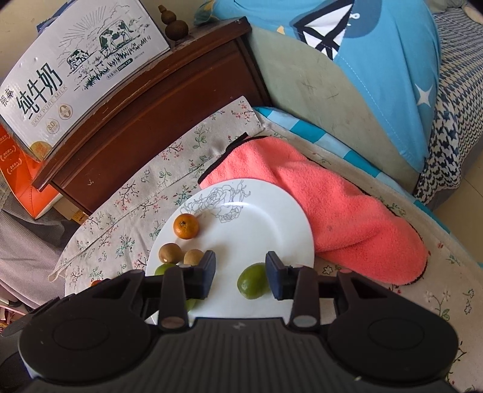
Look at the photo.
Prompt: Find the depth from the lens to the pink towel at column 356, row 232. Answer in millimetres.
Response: ~169 millimetres

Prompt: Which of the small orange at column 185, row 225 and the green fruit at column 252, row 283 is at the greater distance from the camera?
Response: the small orange

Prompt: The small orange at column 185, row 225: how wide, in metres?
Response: ~0.032 metres

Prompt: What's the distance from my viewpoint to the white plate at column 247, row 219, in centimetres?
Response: ~25.0 centimetres

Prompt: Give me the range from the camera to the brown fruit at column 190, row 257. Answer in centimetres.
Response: ~22.7 centimetres

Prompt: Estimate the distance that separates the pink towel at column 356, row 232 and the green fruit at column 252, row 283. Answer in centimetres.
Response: ~9.7 centimetres

